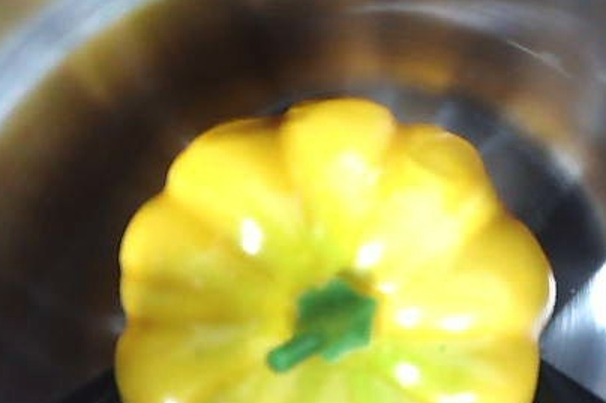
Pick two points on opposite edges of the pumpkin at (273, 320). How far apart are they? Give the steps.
Physical span: about 6.6 cm
Opposite edges: (126, 313), (538, 334)
Apparent span = sqrt((538 - 126)^2 + (334 - 313)^2) = 413 px
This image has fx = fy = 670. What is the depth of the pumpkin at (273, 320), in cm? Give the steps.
Depth = focal length * physical span / apparent span = 670 * 6.6 / 413 = 10.7 cm
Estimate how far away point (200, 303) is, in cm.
10.6
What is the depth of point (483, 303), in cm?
10.5
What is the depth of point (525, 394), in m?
0.106
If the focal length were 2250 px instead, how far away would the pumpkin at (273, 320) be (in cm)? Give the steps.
Depth = focal length * physical span / apparent span = 2250 * 6.6 / 413 = 36.0 cm
